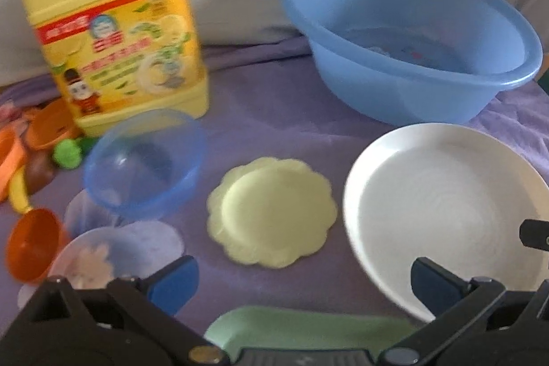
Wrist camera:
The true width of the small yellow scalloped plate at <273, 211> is ten centimetres.
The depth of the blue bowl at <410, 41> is forty centimetres.
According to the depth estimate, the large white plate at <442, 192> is twenty-six centimetres from the camera.
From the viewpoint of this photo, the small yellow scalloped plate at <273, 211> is twenty-five centimetres away.
